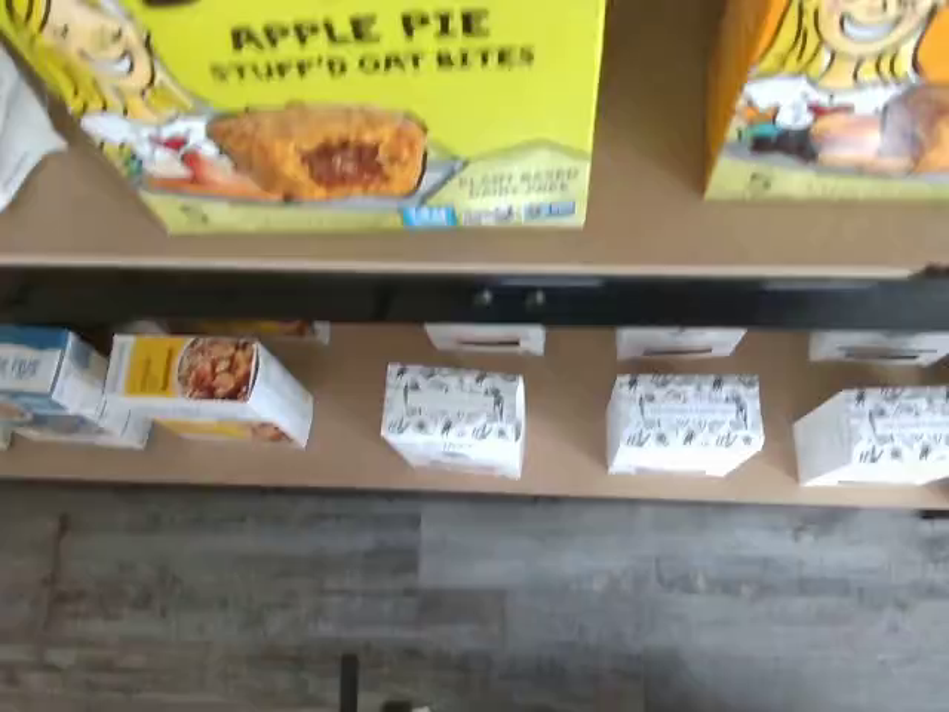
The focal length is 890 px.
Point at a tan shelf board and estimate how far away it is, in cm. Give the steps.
Pixel: (347, 453)
Edge pixels: (474, 490), (478, 356)
Apparent size = sqrt((478 - 474)^2 + (490 - 356)^2) = 134 px
True size: about 15.2 cm
Depth = focal length * true size / apparent size = 890 * 15.2 / 134 = 101.0 cm
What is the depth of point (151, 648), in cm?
101.8
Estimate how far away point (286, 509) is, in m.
1.05
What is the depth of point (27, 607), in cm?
104.1
